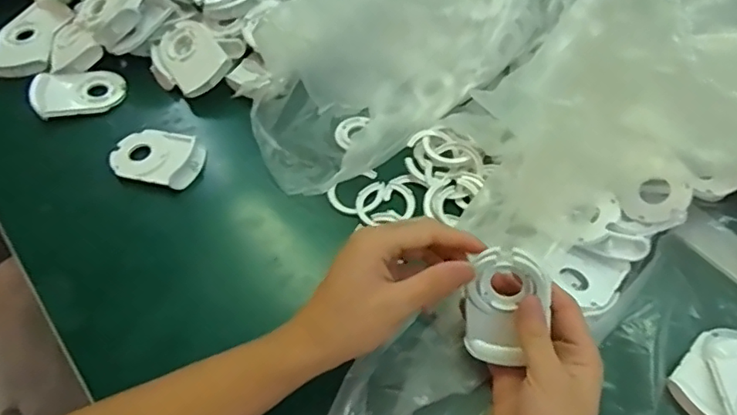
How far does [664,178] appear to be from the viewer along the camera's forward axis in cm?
44.3

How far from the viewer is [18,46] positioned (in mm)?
628

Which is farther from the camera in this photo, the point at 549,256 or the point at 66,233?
the point at 66,233

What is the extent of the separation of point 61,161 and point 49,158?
0.01 metres

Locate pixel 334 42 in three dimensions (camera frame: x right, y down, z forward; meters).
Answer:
(-0.033, -0.163, 0.557)

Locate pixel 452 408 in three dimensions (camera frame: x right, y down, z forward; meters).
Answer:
(0.060, 0.142, 0.396)

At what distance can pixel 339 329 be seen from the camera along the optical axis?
349 mm

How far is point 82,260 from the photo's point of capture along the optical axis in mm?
476

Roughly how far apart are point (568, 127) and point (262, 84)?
0.28 metres

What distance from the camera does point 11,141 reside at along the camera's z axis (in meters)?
0.56

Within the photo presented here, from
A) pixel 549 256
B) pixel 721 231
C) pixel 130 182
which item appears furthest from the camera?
pixel 130 182

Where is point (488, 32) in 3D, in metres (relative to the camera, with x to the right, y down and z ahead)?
(0.119, -0.171, 0.546)

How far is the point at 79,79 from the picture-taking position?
0.60m

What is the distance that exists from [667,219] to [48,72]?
617mm

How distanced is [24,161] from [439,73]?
0.40 metres

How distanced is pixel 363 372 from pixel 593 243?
0.672ft

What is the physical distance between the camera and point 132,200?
516mm

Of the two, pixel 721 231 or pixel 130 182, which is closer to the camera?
pixel 721 231

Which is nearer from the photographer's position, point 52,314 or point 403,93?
point 52,314

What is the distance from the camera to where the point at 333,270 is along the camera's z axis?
368mm

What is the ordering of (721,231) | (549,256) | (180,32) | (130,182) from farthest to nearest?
(180,32) → (130,182) → (721,231) → (549,256)

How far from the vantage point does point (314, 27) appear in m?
0.54

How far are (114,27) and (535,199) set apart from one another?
17.67 inches
